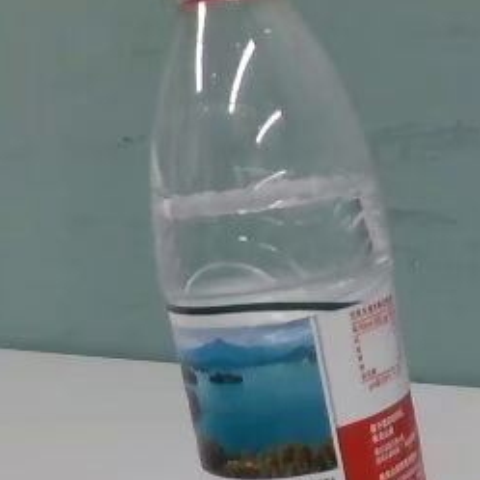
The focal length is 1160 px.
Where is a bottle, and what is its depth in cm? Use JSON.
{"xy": [272, 245], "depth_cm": 29.3}
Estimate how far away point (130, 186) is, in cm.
80.8
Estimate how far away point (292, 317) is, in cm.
29.4
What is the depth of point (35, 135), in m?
0.869
